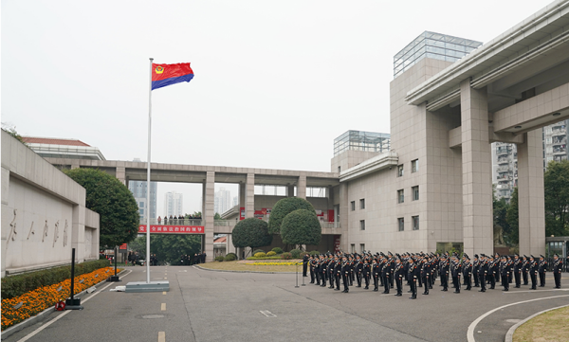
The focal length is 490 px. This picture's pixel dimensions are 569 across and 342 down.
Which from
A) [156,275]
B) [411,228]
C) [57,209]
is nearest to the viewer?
[57,209]

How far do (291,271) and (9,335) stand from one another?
26.9 m

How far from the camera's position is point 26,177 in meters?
15.8

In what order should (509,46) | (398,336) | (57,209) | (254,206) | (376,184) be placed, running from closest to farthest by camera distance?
(398,336), (57,209), (509,46), (376,184), (254,206)

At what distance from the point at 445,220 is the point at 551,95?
12290 millimetres

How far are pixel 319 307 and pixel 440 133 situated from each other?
85.3ft

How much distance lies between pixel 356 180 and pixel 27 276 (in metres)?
41.0

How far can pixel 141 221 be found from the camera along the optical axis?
186ft

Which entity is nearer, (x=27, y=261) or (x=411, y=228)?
(x=27, y=261)

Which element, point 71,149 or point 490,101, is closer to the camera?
point 490,101

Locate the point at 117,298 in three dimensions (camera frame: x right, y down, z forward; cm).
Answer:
(-604, 462, 1756)

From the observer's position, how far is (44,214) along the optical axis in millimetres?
19391

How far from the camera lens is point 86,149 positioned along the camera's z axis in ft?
172

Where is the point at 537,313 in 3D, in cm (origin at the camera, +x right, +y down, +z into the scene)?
(661, 372, 1273)

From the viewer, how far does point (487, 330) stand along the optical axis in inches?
422

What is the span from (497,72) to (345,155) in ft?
94.8

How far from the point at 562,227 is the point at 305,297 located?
41.0 m

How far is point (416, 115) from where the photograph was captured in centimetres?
3844

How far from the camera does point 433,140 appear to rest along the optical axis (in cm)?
3731

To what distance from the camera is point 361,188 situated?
49969 millimetres

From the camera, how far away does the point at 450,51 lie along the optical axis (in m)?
39.9

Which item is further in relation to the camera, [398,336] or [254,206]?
[254,206]

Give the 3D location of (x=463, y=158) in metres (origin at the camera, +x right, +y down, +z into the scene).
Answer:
(11.72, -0.81, 31.94)
